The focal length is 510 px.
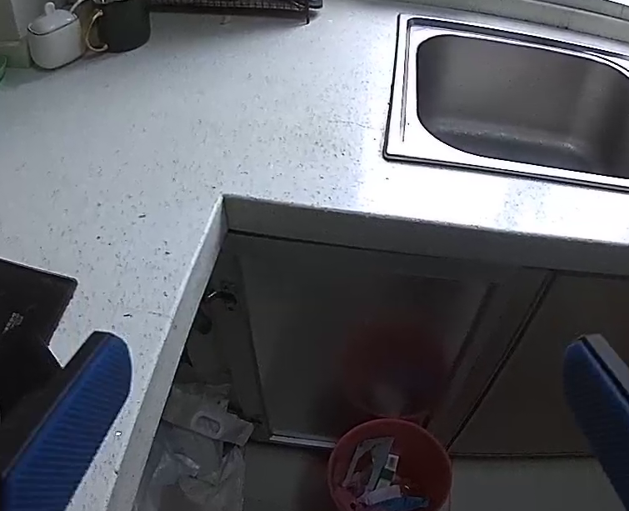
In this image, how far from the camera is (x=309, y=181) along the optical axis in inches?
19.97

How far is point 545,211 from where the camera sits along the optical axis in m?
0.481

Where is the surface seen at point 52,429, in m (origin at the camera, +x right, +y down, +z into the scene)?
(-0.049, 0.034, 0.084)

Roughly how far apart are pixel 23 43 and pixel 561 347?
0.912 m

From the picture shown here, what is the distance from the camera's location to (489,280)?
21.38 inches

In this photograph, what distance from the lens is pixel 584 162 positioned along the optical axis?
831mm

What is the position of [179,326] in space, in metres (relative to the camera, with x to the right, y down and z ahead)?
(-0.113, 0.061, 0.417)

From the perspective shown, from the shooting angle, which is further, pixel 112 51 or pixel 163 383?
pixel 112 51

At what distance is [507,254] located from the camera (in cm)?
48.5

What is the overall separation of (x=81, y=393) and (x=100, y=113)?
573mm

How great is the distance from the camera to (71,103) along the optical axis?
1.965 ft

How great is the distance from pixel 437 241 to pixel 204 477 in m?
0.676

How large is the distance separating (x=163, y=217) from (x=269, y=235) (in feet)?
0.364

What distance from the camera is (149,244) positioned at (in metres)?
0.448

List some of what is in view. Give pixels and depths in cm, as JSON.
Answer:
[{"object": "L-shaped counter", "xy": [186, 127], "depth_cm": 56.3}, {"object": "small red bin", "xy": [390, 478], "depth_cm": 94.0}]

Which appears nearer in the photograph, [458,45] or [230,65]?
[230,65]

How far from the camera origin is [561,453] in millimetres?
1004

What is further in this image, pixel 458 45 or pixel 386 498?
pixel 386 498
